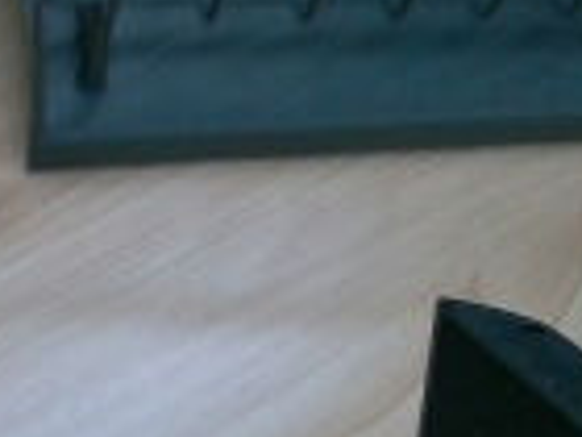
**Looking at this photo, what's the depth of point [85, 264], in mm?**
239 millimetres

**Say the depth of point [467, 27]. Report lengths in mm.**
312 millimetres

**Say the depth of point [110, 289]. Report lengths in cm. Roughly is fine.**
24 centimetres

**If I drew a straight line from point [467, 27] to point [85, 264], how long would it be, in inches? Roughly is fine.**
6 inches

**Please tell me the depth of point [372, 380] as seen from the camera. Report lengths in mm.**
242 millimetres

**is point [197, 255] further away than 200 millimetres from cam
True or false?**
true

